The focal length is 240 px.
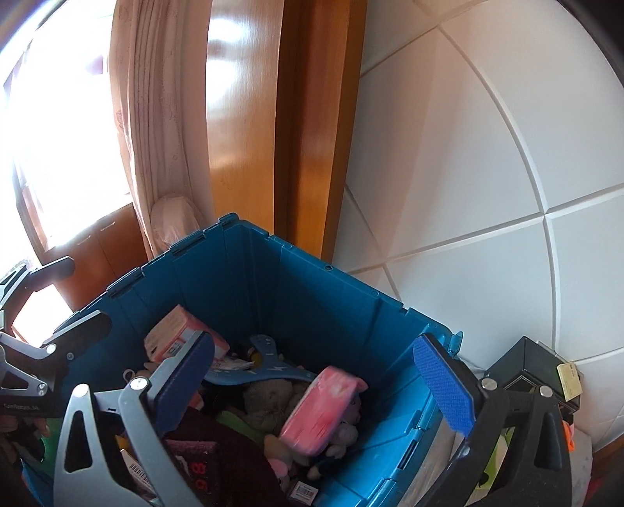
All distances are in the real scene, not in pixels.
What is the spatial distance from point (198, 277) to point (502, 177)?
22.90 inches

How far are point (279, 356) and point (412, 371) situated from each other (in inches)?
10.88

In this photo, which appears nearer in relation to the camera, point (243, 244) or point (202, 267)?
point (202, 267)

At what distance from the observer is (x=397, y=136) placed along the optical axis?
0.431 m

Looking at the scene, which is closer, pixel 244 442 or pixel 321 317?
pixel 244 442

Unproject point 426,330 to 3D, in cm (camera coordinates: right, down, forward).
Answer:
(14.7, 8.5, 27.3)

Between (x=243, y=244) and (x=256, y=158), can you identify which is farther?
(x=256, y=158)

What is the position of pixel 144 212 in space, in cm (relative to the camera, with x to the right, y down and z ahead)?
(-78.6, -24.1, 90.6)

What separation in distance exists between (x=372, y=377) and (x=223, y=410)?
0.259m

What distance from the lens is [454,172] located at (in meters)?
0.391

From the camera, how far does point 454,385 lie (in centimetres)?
7.1

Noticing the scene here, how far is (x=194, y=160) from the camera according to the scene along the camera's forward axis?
1.073 meters

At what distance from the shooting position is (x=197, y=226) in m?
1.090

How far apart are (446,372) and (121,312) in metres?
0.376

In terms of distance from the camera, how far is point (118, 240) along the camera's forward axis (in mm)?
1031

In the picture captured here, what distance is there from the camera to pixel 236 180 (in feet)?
1.970

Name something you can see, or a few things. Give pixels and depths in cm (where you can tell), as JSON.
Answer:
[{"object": "black box", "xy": [534, 362]}, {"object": "blurred pink box", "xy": [320, 409], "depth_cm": 27.1}, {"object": "pink curtain", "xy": [155, 136], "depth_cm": 87.8}]

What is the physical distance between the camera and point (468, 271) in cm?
46.3
